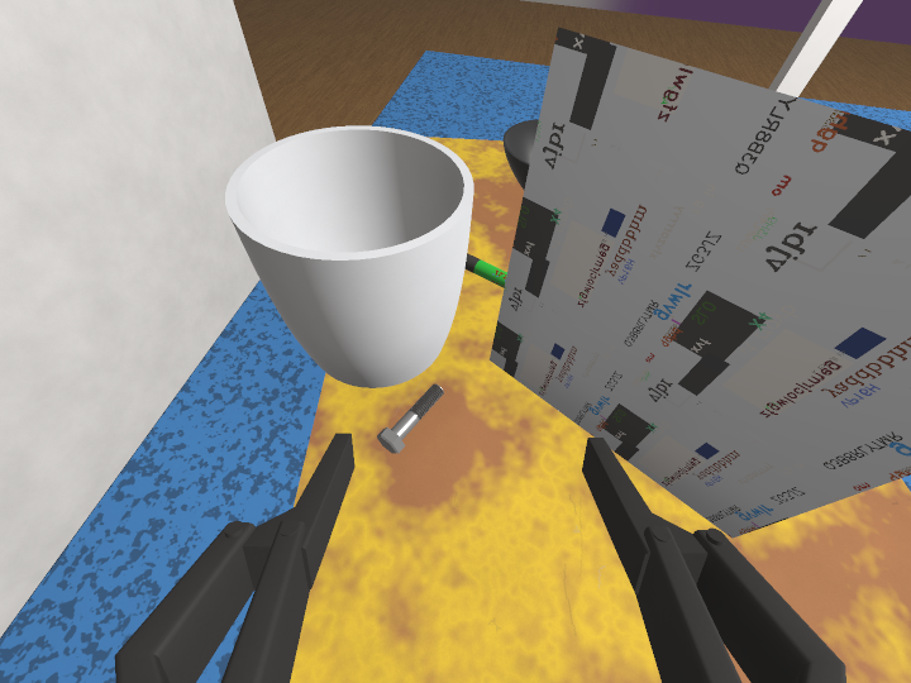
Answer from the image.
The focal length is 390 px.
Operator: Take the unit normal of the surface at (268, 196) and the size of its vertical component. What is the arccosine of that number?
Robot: 89°
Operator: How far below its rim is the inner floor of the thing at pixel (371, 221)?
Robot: 9.6 centimetres
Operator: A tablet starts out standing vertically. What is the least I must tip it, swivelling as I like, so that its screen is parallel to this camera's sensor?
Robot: 52°
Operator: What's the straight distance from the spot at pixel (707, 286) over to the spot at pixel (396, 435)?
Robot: 13.8 centimetres
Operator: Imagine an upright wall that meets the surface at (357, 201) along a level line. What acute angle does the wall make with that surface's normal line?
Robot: 88°
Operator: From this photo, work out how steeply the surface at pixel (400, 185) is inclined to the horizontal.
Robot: 89°
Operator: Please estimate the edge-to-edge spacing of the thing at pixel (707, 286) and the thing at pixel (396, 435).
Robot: 3.7 centimetres
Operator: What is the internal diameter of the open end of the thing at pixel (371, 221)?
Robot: 9.1 centimetres
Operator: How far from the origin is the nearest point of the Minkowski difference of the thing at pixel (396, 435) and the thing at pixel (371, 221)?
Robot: 1.1 centimetres
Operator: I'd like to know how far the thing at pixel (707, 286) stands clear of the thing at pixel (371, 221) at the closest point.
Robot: 2.0 centimetres
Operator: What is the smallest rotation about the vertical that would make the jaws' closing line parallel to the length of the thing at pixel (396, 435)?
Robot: 54°
